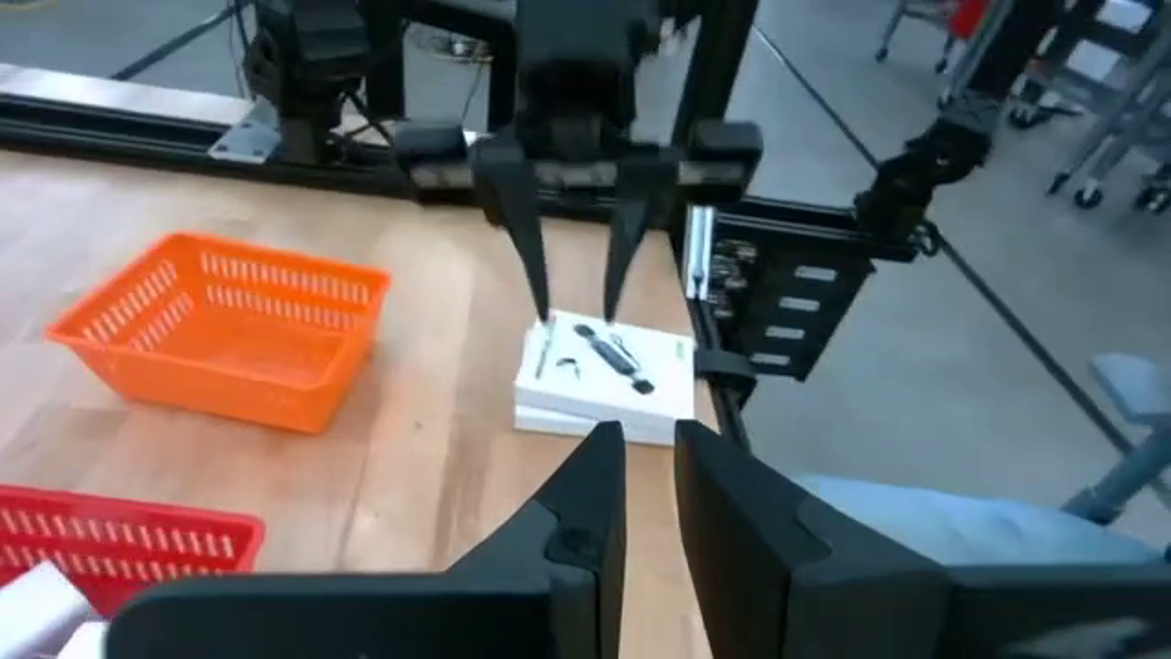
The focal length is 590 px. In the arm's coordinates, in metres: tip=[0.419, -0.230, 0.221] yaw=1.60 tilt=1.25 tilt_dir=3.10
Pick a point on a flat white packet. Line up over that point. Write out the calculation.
Flat white packet: pixel (604, 381)
Going straight down, the gripper lands: below the picture
Offset right in the picture ≈ 0.035 m
Offset up in the picture ≈ 0.211 m
Picture right, in the arm's axes = (cos(yaw), sin(yaw)) = (cos(1.60), sin(1.60)) = (-0.029, 1.000)
Picture up, in the arm's axes = (-sin(yaw), cos(yaw)) = (-1.000, -0.029)
Move = offset right * picture right + offset up * picture up = 0.035 * (-0.029, 1.000) + 0.211 * (-1.000, -0.029) = (-0.212, 0.029) m
Goal = tip + move = (0.419, -0.230) + (-0.212, 0.029) = (0.207, -0.201) m
Distance to move = sqrt((-0.212)^2 + 0.029^2) = 0.214 m
Lined up before moving (within 0.02 m)? 0.214 >= 0.02, so no
